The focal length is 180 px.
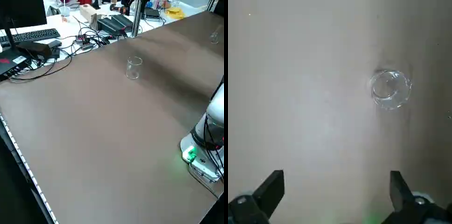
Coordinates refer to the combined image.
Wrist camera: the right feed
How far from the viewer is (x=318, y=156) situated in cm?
61.5

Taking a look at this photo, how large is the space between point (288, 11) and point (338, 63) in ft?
0.647

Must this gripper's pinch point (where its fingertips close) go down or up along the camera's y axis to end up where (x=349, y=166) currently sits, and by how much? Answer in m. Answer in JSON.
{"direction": "down", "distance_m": 0.131}

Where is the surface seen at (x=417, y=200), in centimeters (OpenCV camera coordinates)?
(4.1, 4.7, 9.4)

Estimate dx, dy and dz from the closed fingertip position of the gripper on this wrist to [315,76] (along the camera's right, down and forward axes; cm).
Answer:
(-7.2, -15.9, 39.5)

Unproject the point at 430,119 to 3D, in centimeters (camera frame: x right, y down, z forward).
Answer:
(28.5, 2.4, 55.4)

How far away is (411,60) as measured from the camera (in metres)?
0.517

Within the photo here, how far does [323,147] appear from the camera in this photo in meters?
0.606

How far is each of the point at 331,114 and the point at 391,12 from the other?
0.340 metres

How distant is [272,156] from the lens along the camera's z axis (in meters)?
0.629

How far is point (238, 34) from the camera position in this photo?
539mm

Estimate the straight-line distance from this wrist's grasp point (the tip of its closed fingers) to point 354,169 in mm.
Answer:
486

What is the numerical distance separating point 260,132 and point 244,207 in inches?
22.05

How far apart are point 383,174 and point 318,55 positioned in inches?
17.44

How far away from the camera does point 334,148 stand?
1.978 feet

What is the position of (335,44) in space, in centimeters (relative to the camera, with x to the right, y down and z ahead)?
(-1.1, -19.4, 52.4)

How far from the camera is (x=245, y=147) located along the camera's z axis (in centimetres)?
62.7

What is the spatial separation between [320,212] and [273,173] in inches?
25.12

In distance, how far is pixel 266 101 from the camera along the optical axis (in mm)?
582

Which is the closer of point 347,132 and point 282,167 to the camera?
point 347,132

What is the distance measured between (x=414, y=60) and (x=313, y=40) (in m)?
0.299

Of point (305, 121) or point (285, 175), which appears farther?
point (285, 175)

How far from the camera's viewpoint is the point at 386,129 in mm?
573

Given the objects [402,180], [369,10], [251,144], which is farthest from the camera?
[251,144]

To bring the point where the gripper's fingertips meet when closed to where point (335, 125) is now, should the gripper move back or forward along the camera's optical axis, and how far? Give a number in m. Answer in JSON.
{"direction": "forward", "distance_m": 0.428}

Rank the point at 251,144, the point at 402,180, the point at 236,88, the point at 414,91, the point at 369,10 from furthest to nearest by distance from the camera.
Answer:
1. the point at 251,144
2. the point at 236,88
3. the point at 414,91
4. the point at 369,10
5. the point at 402,180

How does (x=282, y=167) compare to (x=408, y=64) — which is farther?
(x=282, y=167)
